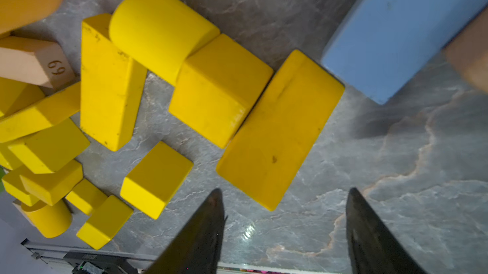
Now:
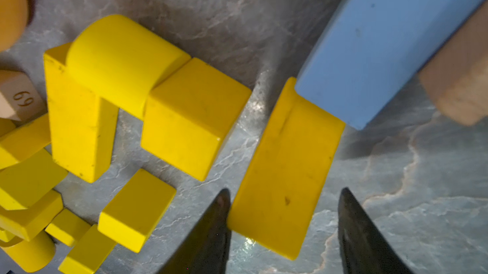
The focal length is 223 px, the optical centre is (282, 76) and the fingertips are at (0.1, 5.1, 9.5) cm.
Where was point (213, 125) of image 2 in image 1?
[240, 95]
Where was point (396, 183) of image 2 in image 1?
[410, 164]
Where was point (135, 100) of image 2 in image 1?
[170, 67]
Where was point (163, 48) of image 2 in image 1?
[197, 19]
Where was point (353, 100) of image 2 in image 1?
[378, 74]
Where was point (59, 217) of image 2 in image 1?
[78, 186]
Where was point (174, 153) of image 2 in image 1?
[201, 120]
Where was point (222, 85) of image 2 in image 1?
[248, 59]
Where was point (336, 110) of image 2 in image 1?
[360, 85]
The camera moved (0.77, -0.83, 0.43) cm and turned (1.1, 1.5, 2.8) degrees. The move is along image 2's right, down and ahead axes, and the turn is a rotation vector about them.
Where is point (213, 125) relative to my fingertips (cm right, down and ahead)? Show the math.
In image 1: (240, 95)
Lens distortion: small, but non-square pixels can throw off triangulation
Estimated depth ≈ 7.9 cm
Right of the camera = (x - centre x) · depth / focal length = (213 - 282) · 7.9 / 223 = -2.4 cm
Down from the camera = (y - centre y) · depth / focal length = (125 - 76) · 7.9 / 223 = 1.7 cm
From the fingertips = (right, down, depth) - fingertips = (-2.4, 1.7, 7.9) - (0.1, 5.1, 9.5) = (-2.5, -3.4, -1.6) cm
If I closed now, would that point be between the fingertips? no
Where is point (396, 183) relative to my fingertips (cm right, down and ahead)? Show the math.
In image 1: (410, 164)
Lens distortion: small
Without the rotation = (410, 164) rotated by (-1.1, -1.5, -2.8) degrees = (407, 161)
Disparity in y = 161 - 183 = -22 px
Pixels from centre = 161 - 76 = 85 px
Depth = (focal length · move down - pixels from centre · move ahead) / disparity = (223 · (-0.83) - 85 · 0.43) / (-22) = (-185.09 - 36.55) / (-22) = -221.64 / (-22) = 10.1 cm
Right of the camera ≈ 5.2 cm
Down from the camera ≈ 4.5 cm
From the fingertips = (right, down, depth) - fingertips = (5.2, 4.5, 10.1) - (0.1, 5.1, 9.5) = (5.1, -0.6, 0.6) cm
If I closed now, would that point be between the fingertips? no
